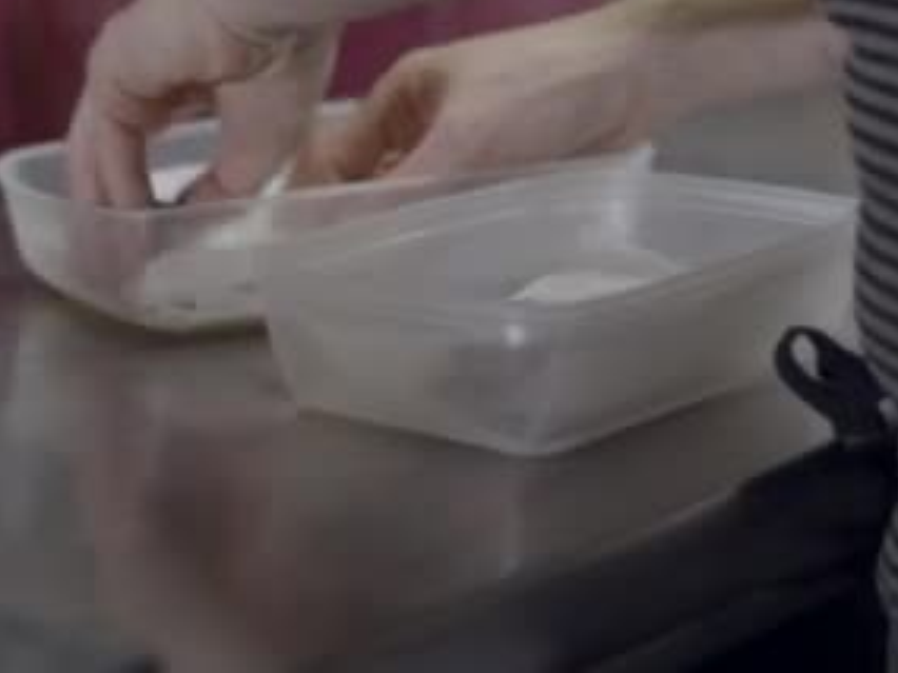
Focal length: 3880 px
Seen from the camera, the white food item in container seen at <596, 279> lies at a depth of 141.1 centimetres.
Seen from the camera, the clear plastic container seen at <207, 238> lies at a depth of 143.8 centimetres.
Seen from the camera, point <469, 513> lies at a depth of 125.1 centimetres.
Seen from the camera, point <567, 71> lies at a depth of 155.4 centimetres.
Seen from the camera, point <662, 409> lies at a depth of 136.0 centimetres.
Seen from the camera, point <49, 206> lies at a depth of 146.9 centimetres.
